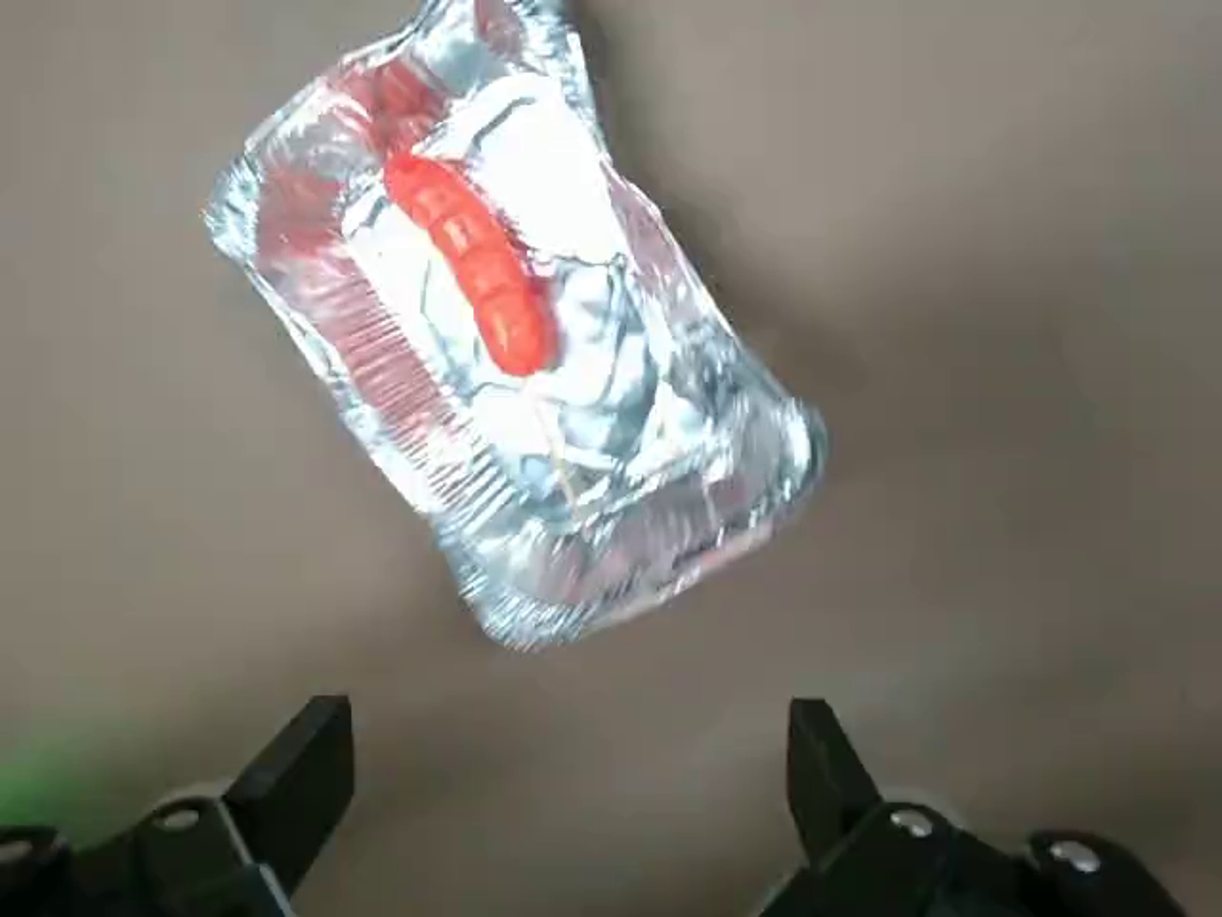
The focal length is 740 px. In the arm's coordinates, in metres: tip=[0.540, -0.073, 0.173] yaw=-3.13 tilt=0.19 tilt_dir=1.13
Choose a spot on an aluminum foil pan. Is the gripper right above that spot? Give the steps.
Aluminum foil pan: pixel (631, 461)
Spot straight below the gripper: (634, 468)
Offset right in the image ≈ -0.002 m
Offset up in the image ≈ 0.003 m
Image right, in the arm's axes = (cos(yaw), sin(yaw)) = (cos(-3.13), sin(-3.13)) = (-1.000, -0.012)
Image up, in the arm's axes = (-sin(yaw), cos(yaw)) = (0.012, -1.000)
Move = offset right · image right + offset up · image up = -0.002 · (-1.000, -0.012) + 0.003 · (0.012, -1.000) = (0.002, -0.003) m
New position = tip + move = (0.540, -0.073) + (0.002, -0.003) = (0.542, -0.076) m
Length of the move = √(0.002² + (-0.003)²) = 0.004 m
Lined up (within 0.02 m)? 0.004 < 0.02, so yes
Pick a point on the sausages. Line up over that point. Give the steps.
Sausages: pixel (468, 260)
Spot straight below the gripper: (634, 468)
Offset right in the image ≈ -0.067 m
Offset up in the image ≈ 0.088 m
Image right, in the arm's axes = (cos(yaw), sin(yaw)) = (cos(-3.13), sin(-3.13)) = (-1.000, -0.012)
Image up, in the arm's axes = (-sin(yaw), cos(yaw)) = (0.012, -1.000)
Move = offset right · image right + offset up · image up = -0.067 · (-1.000, -0.012) + 0.088 · (0.012, -1.000) = (0.068, -0.087) m
New position = tip + move = (0.540, -0.073) + (0.068, -0.087) = (0.608, -0.160) m
Length of the move = √(0.068² + (-0.087)²) = 0.110 m
Lined up already (within 0.02 m)? 0.110 ≥ 0.02, so no
